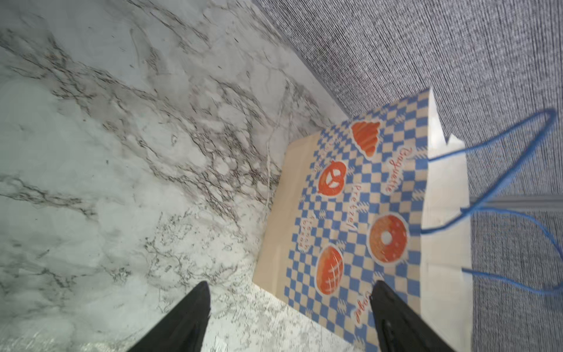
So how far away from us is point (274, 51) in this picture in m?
0.434

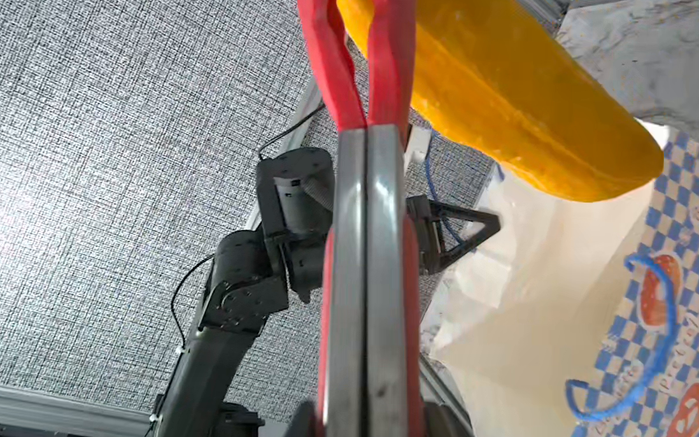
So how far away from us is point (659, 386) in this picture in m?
0.296

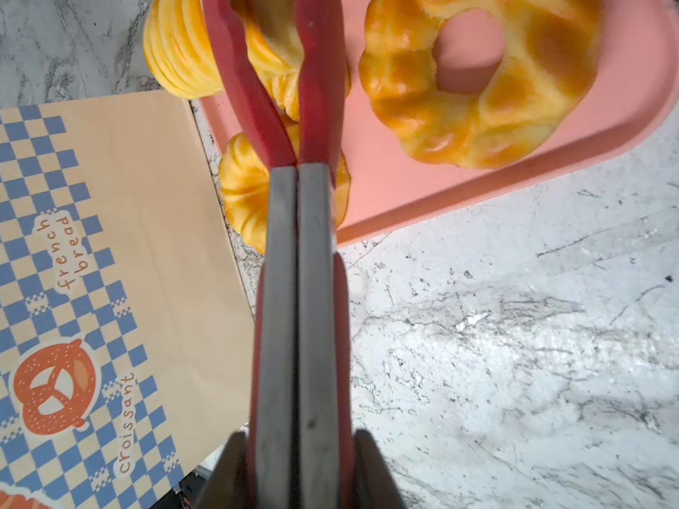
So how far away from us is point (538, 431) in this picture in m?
0.255

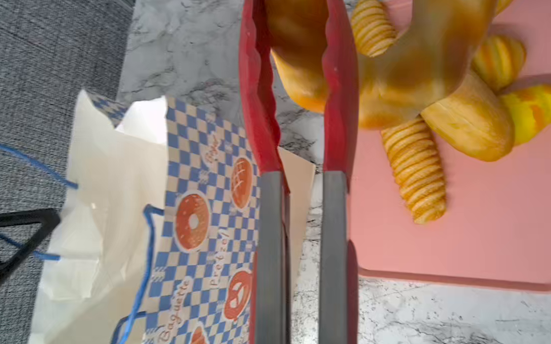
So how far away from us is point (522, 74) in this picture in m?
0.407

